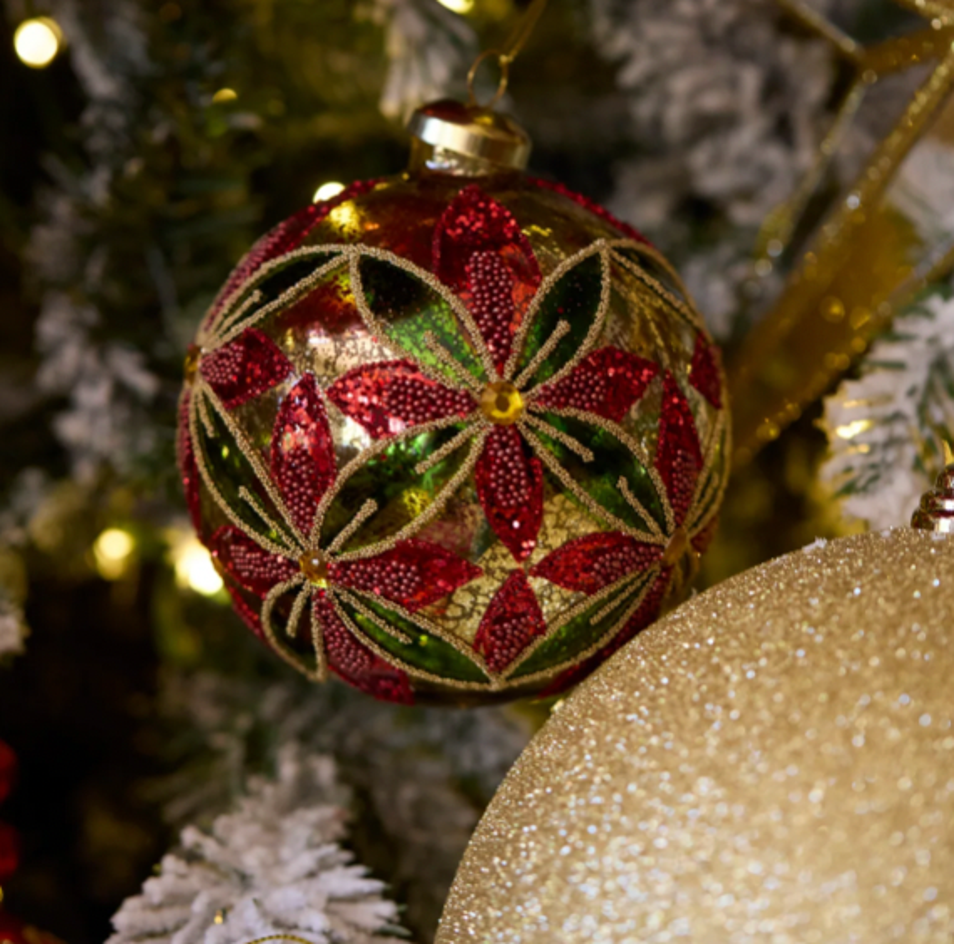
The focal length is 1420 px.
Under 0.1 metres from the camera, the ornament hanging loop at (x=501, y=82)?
No
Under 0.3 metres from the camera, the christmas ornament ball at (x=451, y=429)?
Yes
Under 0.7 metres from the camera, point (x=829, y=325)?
Yes
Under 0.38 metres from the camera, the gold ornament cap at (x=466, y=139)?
Yes
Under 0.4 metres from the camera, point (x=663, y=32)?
Yes
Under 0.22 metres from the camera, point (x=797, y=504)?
No
